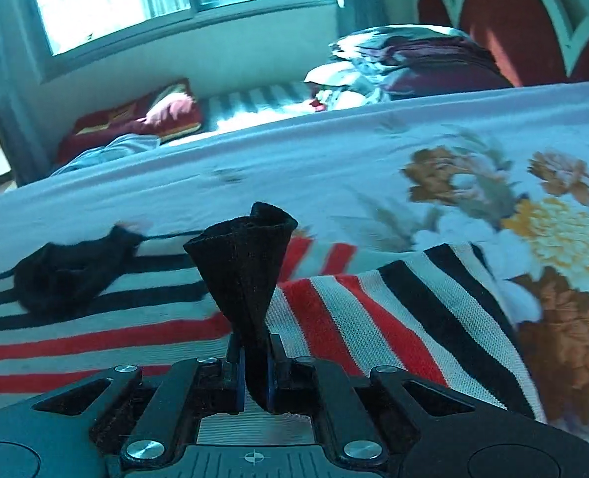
Operator: What's the depth of the spot at pixel (164, 141) in this frame? Measure in feet. Number only.
Robot: 4.4
Operator: Which one is deeper in the image, the spot at pixel (266, 3) or the spot at pixel (518, 226)?
Robot: spot at pixel (266, 3)
Operator: Please report the distance between the lens and the spot at pixel (454, 254). Measure in feet. Number only.
Robot: 0.9
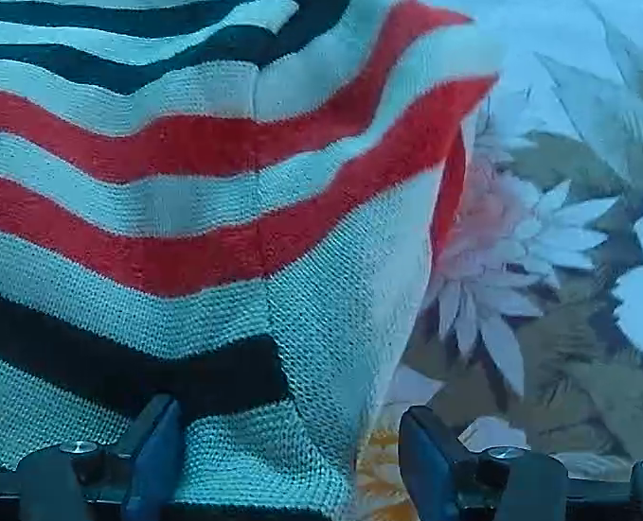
Operator: What's the depth of the spot at pixel (34, 107) in this frame? Measure in feet. Number only.
Robot: 0.7
Operator: Which one is deeper in the image, the spot at pixel (542, 62) or the spot at pixel (351, 228)?
Robot: spot at pixel (542, 62)
Operator: Please report the distance between the lens and the spot at pixel (319, 265). Measure in feet. Number only.
Robot: 0.5
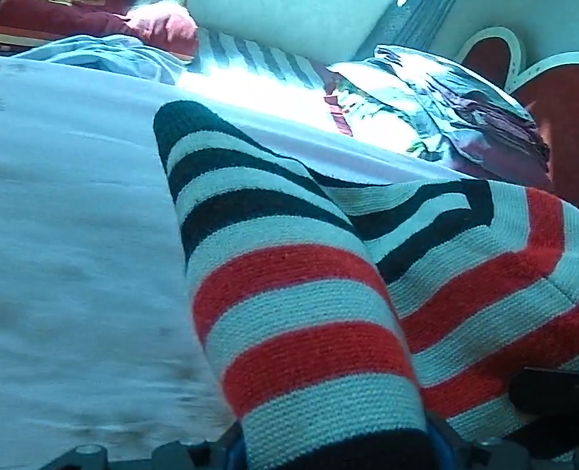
Operator: What's the depth of the spot at pixel (240, 324) in this frame? Measure in feet. Number only.
Robot: 0.5
Operator: Which one is deeper in the image, the spot at pixel (420, 152) or the spot at pixel (393, 330)?
Robot: spot at pixel (420, 152)
Operator: Please report the distance between the lens and the spot at pixel (507, 413). Measure in feet. Number only.
Robot: 0.5
